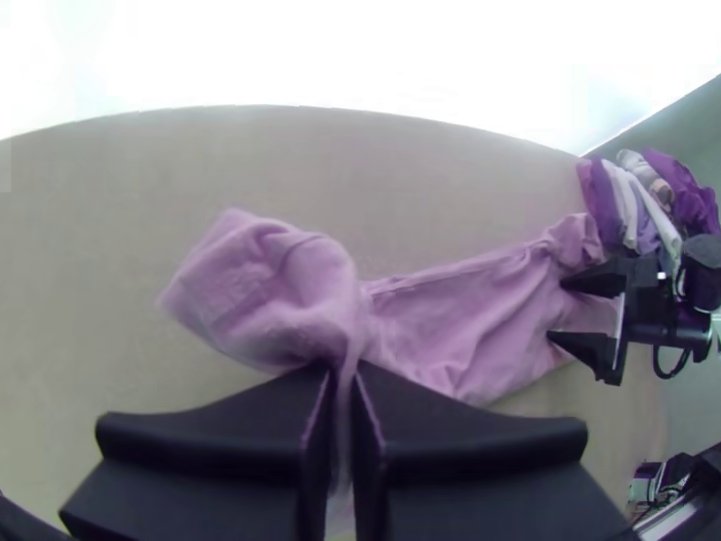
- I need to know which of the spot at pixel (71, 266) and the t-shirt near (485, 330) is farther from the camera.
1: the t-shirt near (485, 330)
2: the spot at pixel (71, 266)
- 1
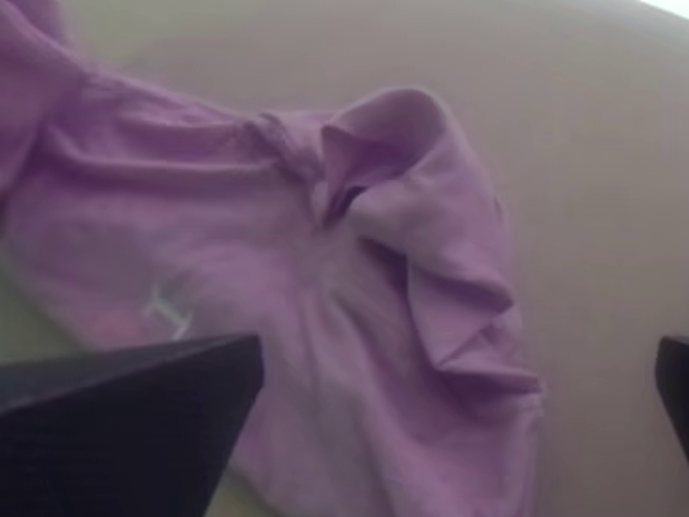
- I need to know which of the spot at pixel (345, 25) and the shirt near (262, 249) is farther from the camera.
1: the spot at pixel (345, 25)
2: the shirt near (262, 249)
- 1
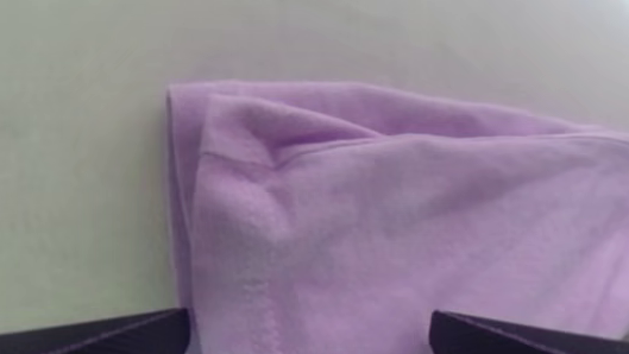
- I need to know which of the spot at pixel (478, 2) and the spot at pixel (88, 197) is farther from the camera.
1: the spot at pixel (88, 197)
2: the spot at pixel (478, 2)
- 2
